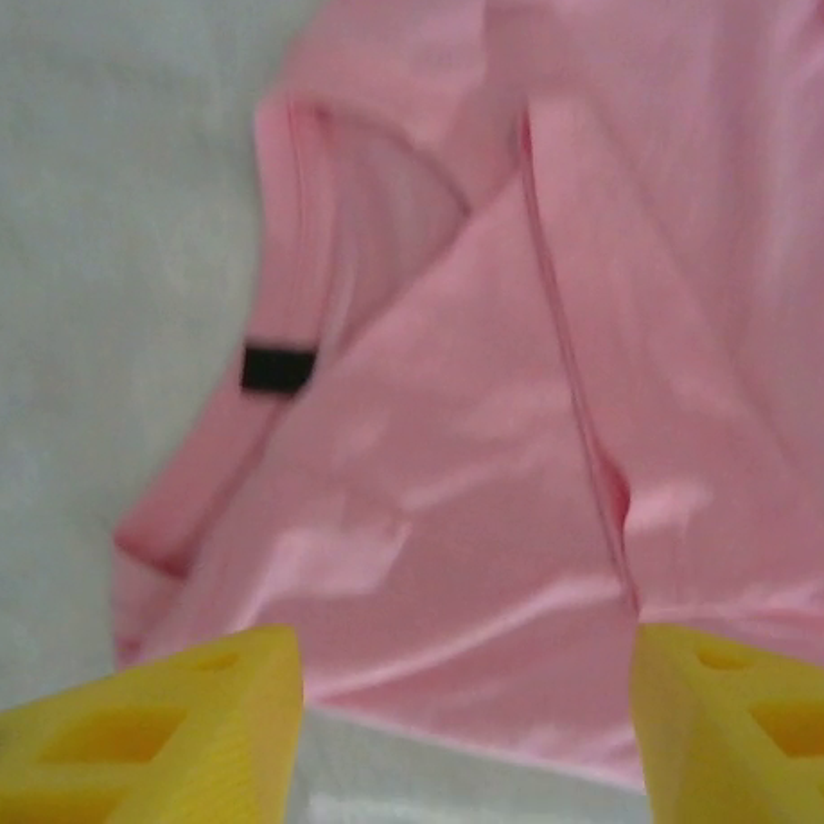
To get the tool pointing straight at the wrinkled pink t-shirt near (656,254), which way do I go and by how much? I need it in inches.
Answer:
Correction is 2.6 inches right and 0.5 inches up.
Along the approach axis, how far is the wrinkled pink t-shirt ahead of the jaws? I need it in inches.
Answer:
The wrinkled pink t-shirt is 6.4 inches ahead.
